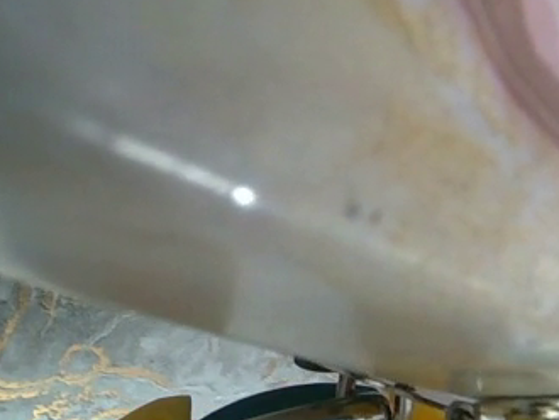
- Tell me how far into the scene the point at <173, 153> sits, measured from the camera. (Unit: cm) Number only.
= 4.6
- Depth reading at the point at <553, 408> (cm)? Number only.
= 7.7
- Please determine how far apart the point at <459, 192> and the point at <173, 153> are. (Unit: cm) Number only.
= 2.8
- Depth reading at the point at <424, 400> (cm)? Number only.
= 8.0
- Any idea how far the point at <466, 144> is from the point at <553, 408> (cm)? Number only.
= 3.6
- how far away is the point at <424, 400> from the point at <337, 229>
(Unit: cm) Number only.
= 3.6
